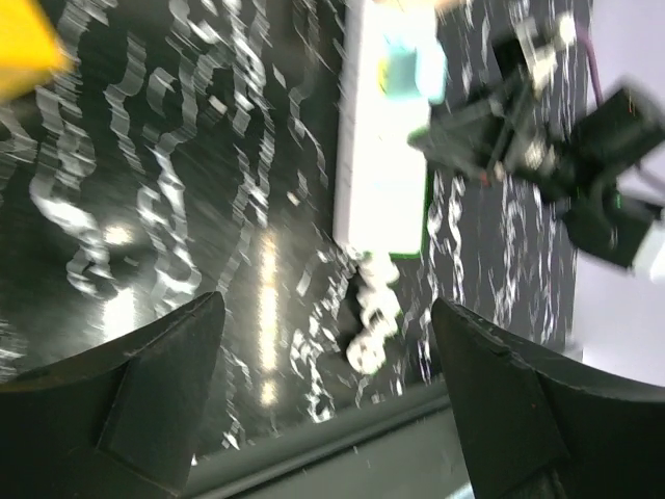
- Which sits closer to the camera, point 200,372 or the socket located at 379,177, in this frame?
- Point 200,372.
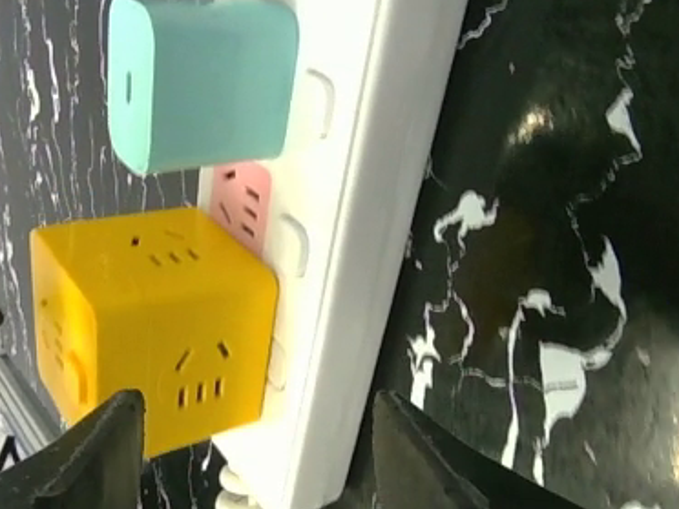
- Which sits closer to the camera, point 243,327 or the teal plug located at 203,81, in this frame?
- The teal plug located at 203,81.
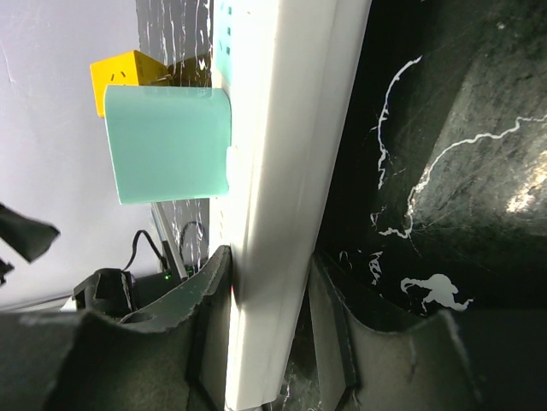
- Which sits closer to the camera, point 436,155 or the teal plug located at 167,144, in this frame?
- Point 436,155.
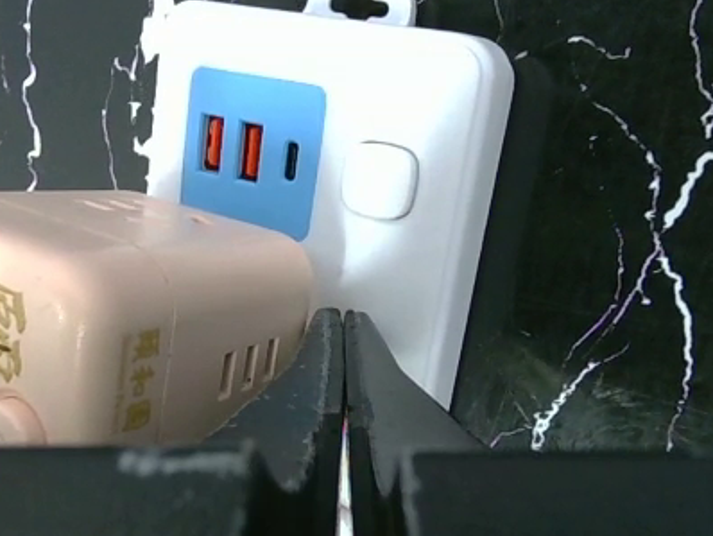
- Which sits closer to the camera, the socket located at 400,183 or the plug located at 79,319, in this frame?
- The plug.
